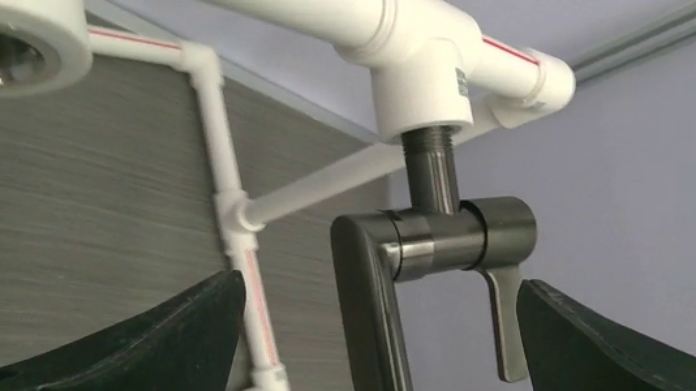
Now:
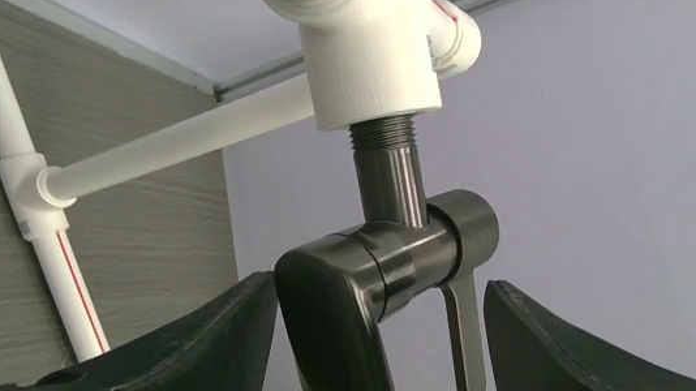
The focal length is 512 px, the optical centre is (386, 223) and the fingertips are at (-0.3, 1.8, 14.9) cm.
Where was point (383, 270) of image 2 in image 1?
[402, 238]
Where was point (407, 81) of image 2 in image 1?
[434, 100]
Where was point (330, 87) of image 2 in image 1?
[382, 108]
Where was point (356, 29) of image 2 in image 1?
[397, 66]
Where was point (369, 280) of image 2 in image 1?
[387, 243]
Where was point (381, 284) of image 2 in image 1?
[397, 248]
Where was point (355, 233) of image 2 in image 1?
[390, 213]
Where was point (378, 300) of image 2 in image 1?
[392, 260]
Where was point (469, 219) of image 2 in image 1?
[509, 219]
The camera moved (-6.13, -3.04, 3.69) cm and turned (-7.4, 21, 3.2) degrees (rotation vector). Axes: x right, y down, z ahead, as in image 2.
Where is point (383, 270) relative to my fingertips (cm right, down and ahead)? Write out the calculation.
Match in image 1: (402, 238)
Lens distortion: small
Corrected for the turn = (402, 238) rotated by (7.4, -21, -3.2) degrees = (206, 174)
Parallax in x = 206 - 383 = -177 px
Pixels from centre = 206 - 386 = -180 px
Depth = (focal length × move right - pixels from centre × move ahead) / parallax = (512 × (-6.13) - (-180) × 3.69) / (-177) = (-3138.56 - (-664.2)) / (-177) = -2474.36 / (-177) = 14.0 cm
Right of the camera = (x - centre x) × depth / focal length = (383 - 386) × 14.0 / 512 = -0.1 cm
Down from the camera = (y - centre y) × depth / focal length = (270 - 223) × 14.0 / 512 = 1.3 cm
From the fingertips = (right, down, depth) - fingertips = (-0.1, 1.3, 14.0) - (-0.3, 1.8, 14.9) = (0.2, -0.5, -0.9) cm
Between the fingers? maybe
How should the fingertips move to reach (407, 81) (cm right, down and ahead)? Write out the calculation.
Match in image 1: (434, 100)
Lens distortion: small
Corrected for the turn = (434, 100) rotated by (7.4, -21, -3.2) degrees = (231, 23)
Parallax in x = 231 - 407 = -176 px
Pixels from centre = 231 - 386 = -155 px
Depth = (focal length × move right - pixels from centre × move ahead) / parallax = (512 × (-6.13) - (-155) × 3.69) / (-176) = (-3138.56 - (-571.95)) / (-176) = -2566.61 / (-176) = 14.6 cm
Right of the camera = (x - centre x) × depth / focal length = (407 - 386) × 14.6 / 512 = 0.6 cm
Down from the camera = (y - centre y) × depth / focal length = (81 - 223) × 14.6 / 512 = -4.0 cm
From the fingertips = (right, down, depth) - fingertips = (0.6, -4.0, 14.6) - (-0.3, 1.8, 14.9) = (0.9, -5.8, -0.3) cm
Between the fingers? no
